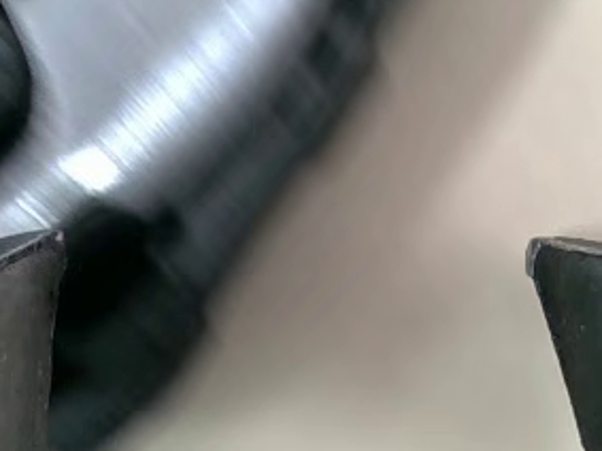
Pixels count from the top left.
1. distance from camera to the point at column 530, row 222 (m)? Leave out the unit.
0.109
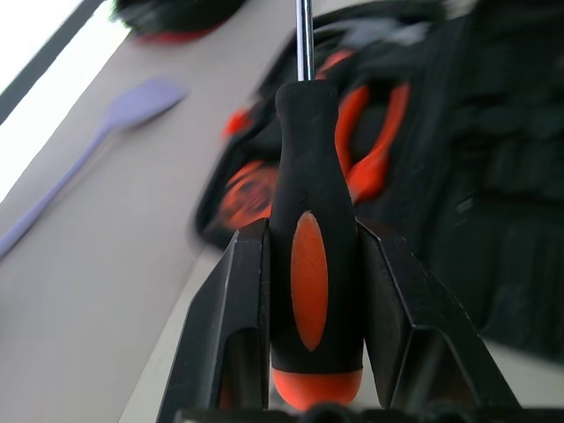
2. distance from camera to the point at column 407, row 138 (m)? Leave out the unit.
0.213
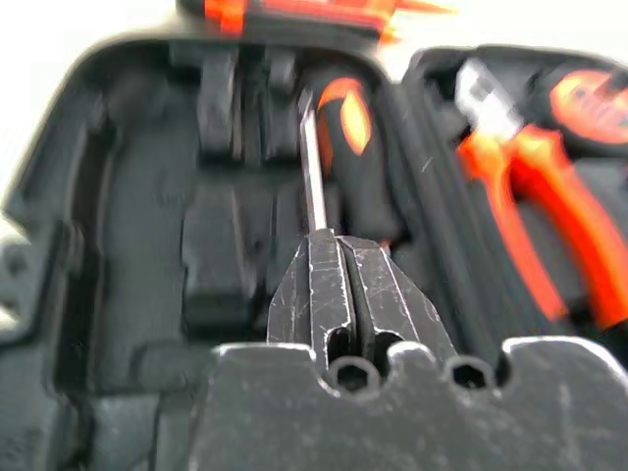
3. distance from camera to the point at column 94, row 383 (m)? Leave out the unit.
0.112
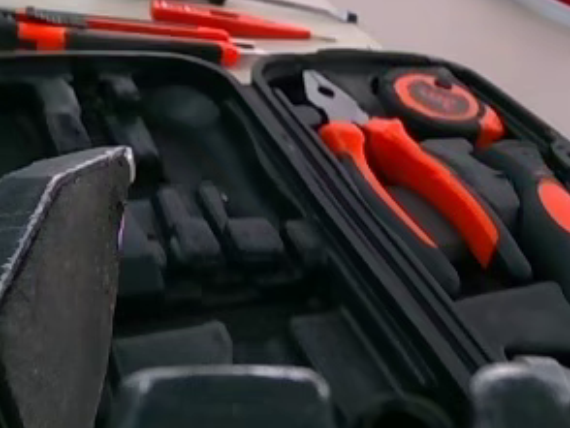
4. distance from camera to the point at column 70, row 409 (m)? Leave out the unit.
0.076
